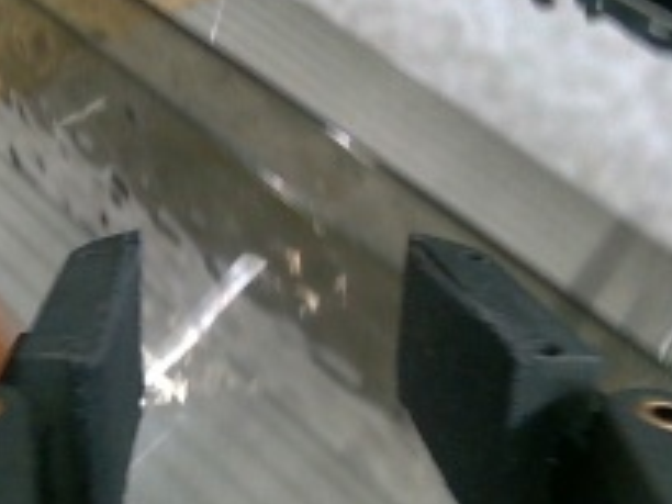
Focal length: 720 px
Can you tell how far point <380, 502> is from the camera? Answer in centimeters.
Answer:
About 20.5 centimeters from the camera.
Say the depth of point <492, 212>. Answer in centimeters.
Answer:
Somewhere near 29.3 centimeters.
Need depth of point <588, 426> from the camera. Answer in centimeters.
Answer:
Approximately 7.7 centimeters.
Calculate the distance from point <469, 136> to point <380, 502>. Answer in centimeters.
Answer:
Approximately 17.1 centimeters.
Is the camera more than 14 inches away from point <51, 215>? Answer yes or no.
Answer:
No
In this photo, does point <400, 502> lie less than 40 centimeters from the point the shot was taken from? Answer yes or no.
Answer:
Yes
